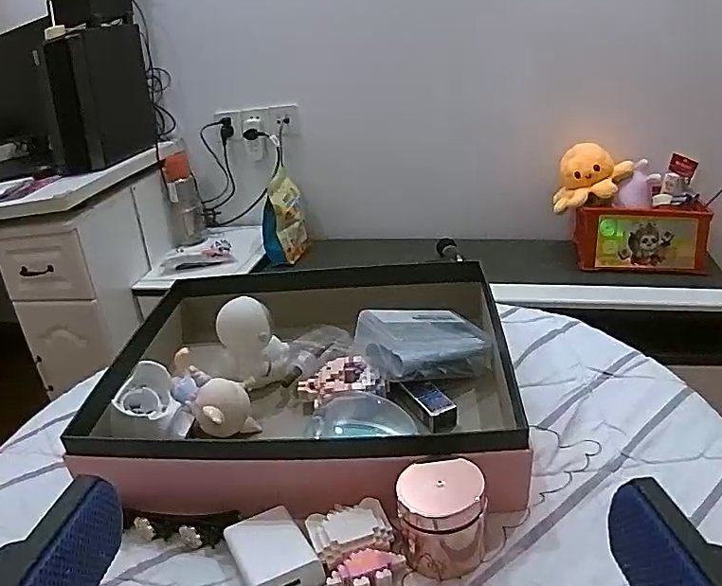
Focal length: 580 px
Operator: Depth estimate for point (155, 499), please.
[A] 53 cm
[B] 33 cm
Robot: [B]
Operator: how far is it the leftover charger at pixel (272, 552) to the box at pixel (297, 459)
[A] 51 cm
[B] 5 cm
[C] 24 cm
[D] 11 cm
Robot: [B]
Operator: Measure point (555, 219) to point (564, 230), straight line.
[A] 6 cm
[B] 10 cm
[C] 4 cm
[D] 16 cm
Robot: [C]
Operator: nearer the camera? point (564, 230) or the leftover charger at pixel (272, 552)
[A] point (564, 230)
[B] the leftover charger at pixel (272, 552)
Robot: [B]
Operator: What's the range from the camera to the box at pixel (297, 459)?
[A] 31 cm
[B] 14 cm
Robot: [A]
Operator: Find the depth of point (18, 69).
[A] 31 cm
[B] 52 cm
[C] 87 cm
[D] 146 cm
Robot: [D]
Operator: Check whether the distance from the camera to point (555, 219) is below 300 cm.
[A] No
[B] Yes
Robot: [B]
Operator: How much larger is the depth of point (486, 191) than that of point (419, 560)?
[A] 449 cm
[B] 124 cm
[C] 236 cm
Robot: [B]
